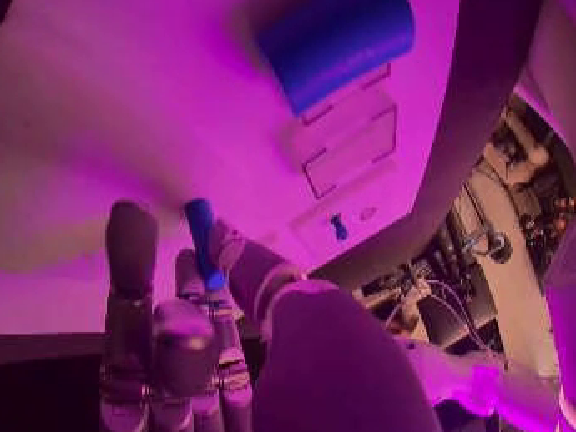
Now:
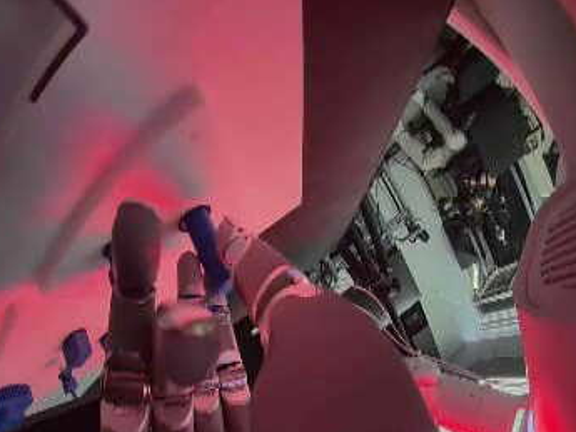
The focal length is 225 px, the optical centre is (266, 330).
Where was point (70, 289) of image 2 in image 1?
[301, 232]
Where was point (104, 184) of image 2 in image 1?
[349, 187]
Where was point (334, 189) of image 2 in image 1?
[431, 204]
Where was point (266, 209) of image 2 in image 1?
[392, 212]
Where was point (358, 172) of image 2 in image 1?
[447, 193]
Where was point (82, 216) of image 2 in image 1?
[335, 197]
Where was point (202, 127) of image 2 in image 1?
[387, 172]
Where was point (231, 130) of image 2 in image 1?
[395, 173]
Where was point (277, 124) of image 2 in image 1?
[412, 171]
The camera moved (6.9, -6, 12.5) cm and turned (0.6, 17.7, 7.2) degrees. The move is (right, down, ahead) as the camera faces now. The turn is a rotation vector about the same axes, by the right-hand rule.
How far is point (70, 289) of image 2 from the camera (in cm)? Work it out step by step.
In image 1: (301, 232)
Lens distortion: too large to triangulate
Depth ~ 10.0 cm
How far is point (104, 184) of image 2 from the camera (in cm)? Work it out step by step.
In image 1: (349, 187)
Lens distortion: too large to triangulate
Depth ~ 7.0 cm
